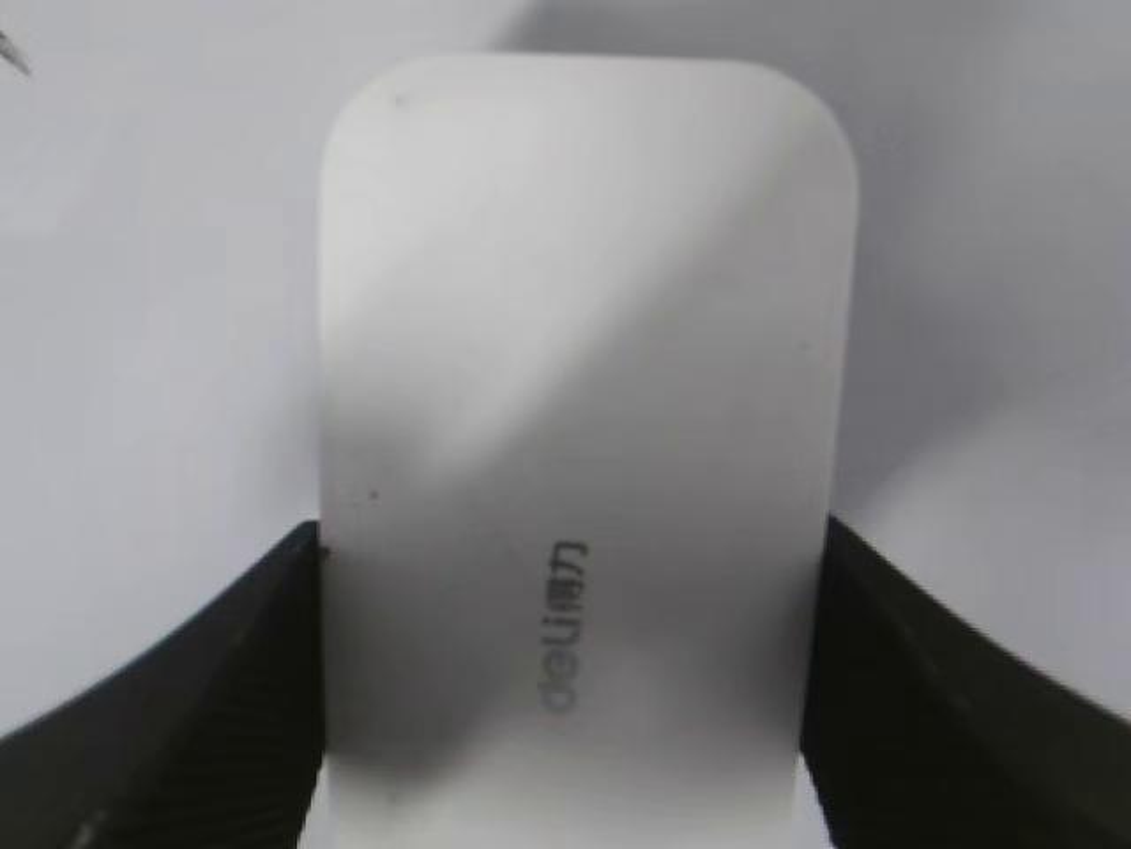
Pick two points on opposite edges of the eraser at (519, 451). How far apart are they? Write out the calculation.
Real size: about 6.0 cm
Opposite edges: (320, 451), (834, 451)
Size in the image = 834 - 320 = 514 px
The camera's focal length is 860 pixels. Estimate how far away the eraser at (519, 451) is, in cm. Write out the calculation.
Depth = focal length * real size / size in the image = 860 * 6.0 / 514 = 10.0 cm
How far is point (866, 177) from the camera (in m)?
0.153
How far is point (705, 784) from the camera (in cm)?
10.6
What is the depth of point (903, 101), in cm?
15.1
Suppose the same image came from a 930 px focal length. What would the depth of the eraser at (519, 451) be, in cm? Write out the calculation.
Depth = focal length * real size / size in the image = 930 * 6.0 / 514 = 10.9 cm
